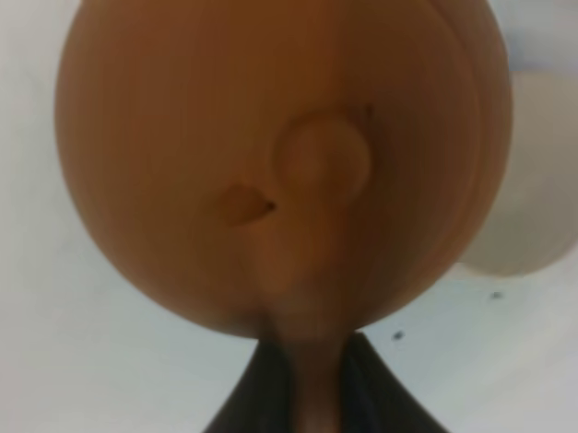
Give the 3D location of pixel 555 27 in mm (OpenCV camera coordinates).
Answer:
(124, -88, 264)

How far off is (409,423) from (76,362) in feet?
0.692

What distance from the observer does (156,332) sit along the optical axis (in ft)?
0.853

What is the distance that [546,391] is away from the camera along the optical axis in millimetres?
338

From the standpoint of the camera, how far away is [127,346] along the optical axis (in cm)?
25.9

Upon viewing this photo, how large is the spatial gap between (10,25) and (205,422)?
0.655 feet

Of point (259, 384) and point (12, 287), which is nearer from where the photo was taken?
point (259, 384)

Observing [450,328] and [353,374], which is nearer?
[353,374]

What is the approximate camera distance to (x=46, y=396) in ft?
0.835

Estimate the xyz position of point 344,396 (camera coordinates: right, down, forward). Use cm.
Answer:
(1.0, 3.3, 10.1)

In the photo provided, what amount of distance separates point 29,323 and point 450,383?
224 mm

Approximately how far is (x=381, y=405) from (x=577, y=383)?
0.309 m

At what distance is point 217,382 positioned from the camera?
27.6 cm

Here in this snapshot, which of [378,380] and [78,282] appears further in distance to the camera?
[78,282]

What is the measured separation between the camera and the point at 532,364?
0.331 metres

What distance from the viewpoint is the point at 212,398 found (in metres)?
0.278

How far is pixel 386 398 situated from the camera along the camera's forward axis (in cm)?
8.8

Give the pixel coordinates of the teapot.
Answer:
[279,163]
